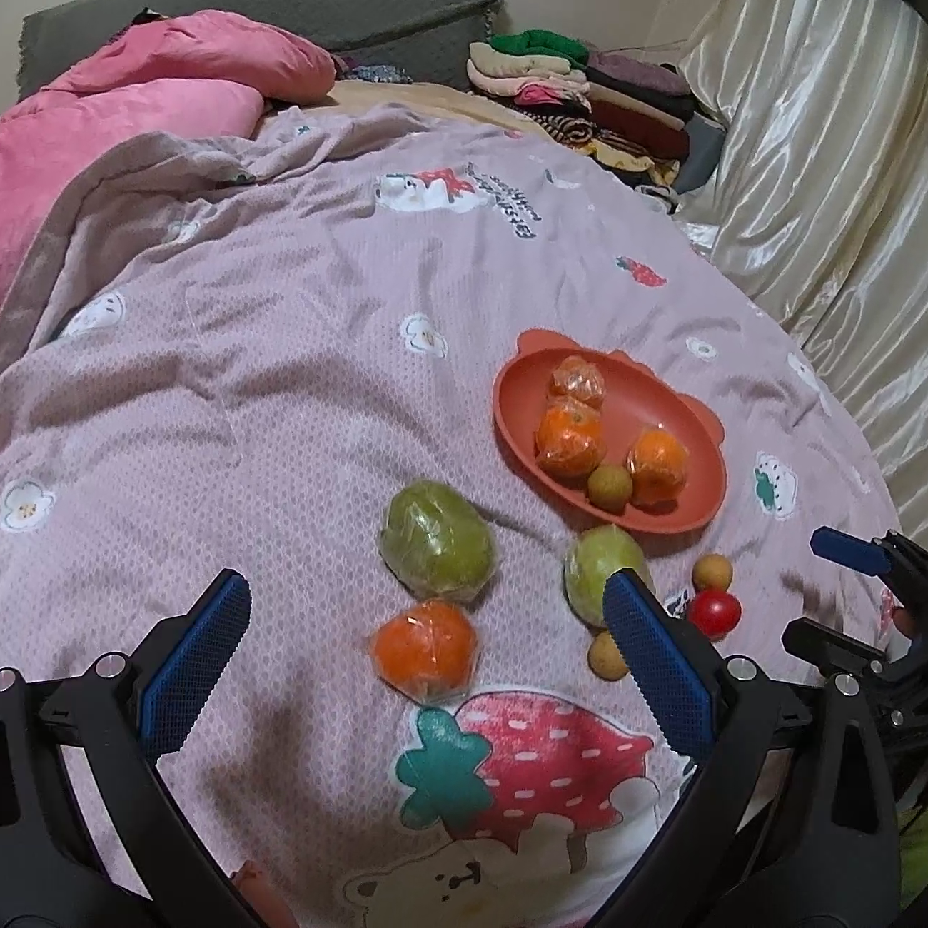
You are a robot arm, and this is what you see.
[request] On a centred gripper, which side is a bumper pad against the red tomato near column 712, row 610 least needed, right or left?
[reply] Left
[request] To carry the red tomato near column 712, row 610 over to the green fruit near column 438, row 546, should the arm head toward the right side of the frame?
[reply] No
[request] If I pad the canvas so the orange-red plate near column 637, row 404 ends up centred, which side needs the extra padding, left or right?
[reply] Right
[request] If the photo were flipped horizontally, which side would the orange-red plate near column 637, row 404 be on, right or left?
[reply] Left
